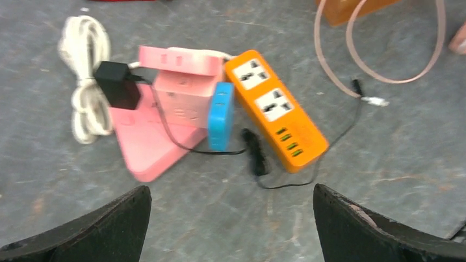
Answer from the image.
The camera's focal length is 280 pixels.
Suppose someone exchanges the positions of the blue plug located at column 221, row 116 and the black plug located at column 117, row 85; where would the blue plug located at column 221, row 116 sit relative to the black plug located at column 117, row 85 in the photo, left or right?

left

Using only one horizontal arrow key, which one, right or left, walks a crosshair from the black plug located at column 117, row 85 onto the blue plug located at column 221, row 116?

right

